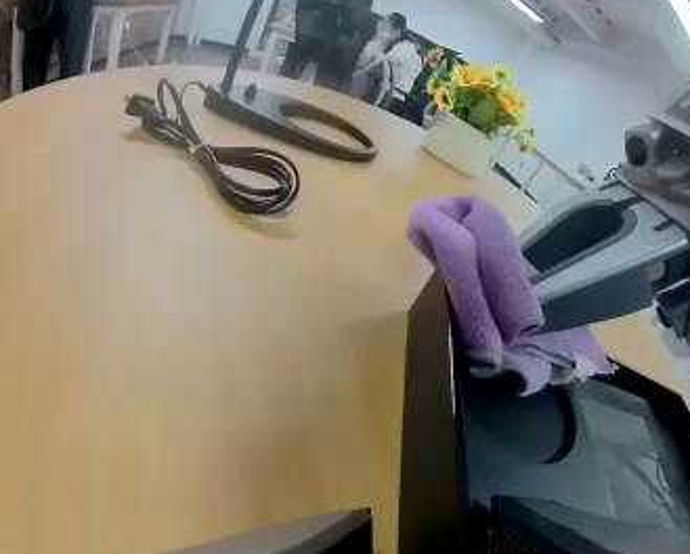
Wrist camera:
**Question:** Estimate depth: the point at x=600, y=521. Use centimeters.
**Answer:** ~5.2 centimeters

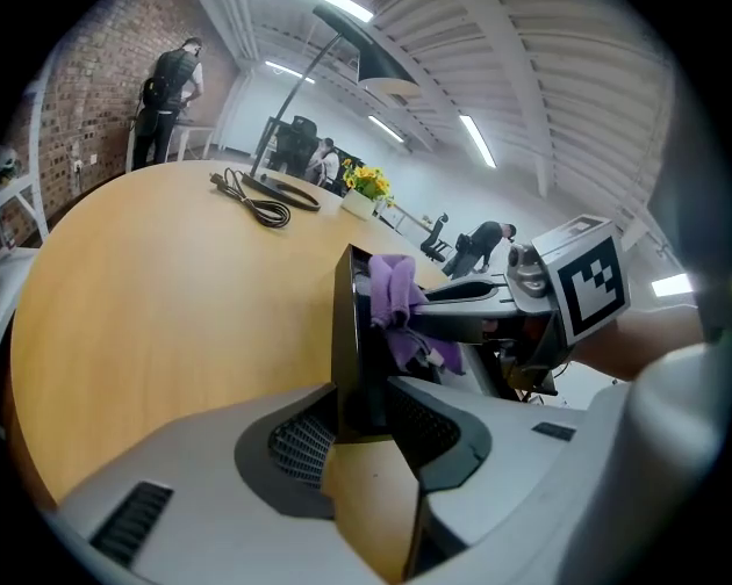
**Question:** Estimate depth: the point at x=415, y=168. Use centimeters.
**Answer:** ~422.1 centimeters

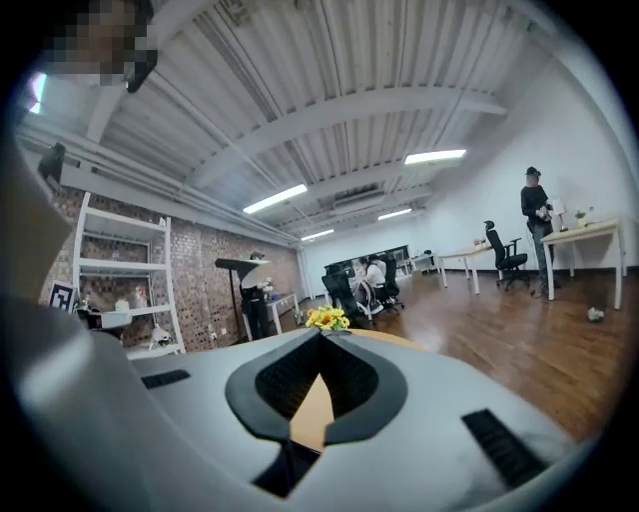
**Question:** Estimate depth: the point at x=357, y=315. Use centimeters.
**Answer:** ~207.9 centimeters

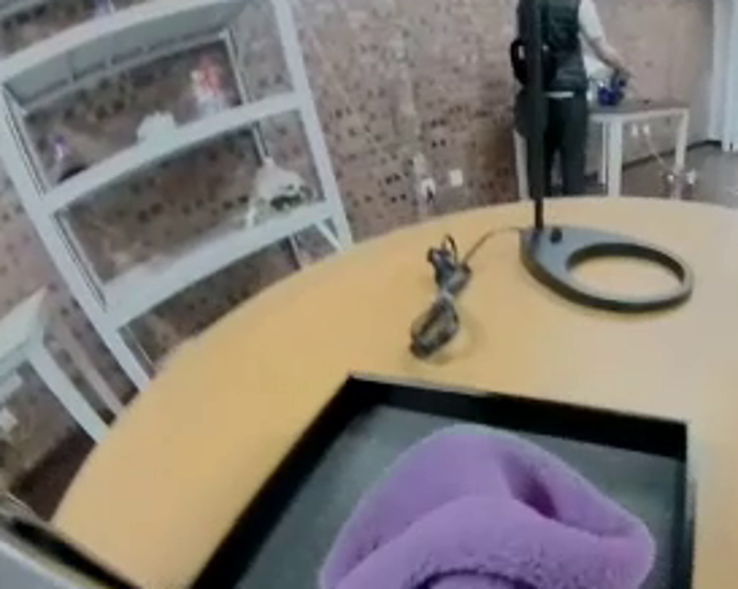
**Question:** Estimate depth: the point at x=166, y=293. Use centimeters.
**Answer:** ~151.1 centimeters

